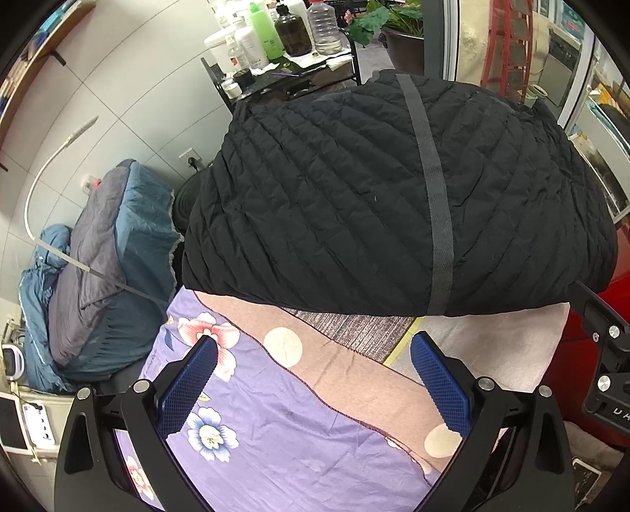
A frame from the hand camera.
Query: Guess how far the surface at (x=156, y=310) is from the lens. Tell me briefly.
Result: Roughly 84 centimeters.
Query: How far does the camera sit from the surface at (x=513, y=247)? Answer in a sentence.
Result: It's about 17 centimeters away.
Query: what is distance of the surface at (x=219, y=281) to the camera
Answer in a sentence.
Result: I'd estimate 21 centimeters.
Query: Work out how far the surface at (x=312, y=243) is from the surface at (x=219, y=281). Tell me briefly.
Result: Looks like 9 centimeters.
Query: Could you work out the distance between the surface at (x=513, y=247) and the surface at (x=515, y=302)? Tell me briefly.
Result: Somewhere around 6 centimeters.
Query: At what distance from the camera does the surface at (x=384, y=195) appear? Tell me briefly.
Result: About 20 centimeters from the camera.
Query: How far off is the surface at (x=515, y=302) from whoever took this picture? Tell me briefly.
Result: Maybe 17 centimeters.
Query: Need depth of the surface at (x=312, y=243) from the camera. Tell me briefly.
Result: Approximately 20 centimeters.
